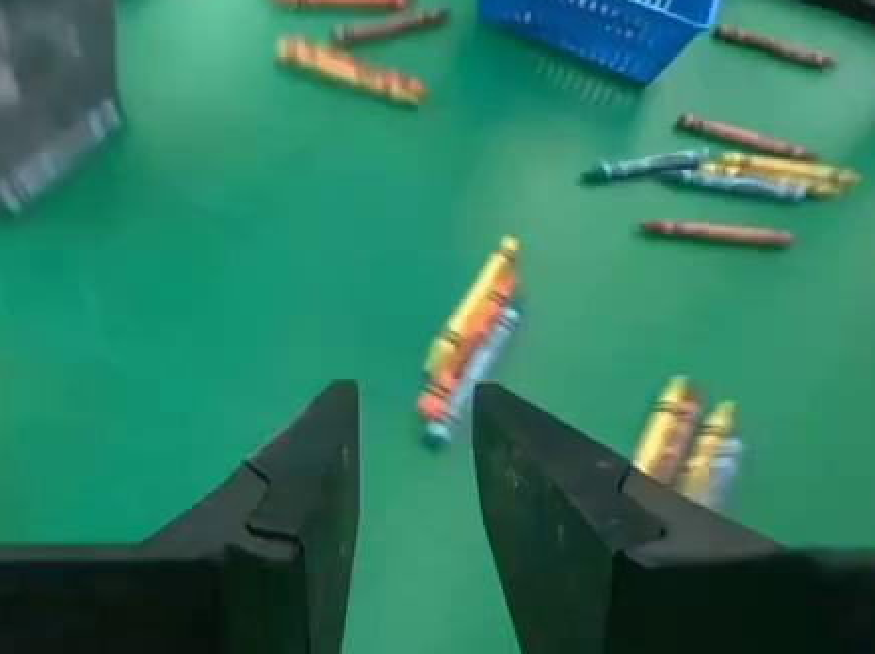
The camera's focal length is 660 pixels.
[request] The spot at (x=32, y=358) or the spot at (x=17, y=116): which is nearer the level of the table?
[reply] The spot at (x=32, y=358) is lower.
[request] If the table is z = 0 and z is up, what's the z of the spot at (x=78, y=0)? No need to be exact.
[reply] Its height is 3 in.
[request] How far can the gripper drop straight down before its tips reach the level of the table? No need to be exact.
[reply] The tips are 6 in up.
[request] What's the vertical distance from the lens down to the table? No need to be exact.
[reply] It's 10 in up.
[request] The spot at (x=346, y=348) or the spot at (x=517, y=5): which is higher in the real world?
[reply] The spot at (x=517, y=5) is higher.
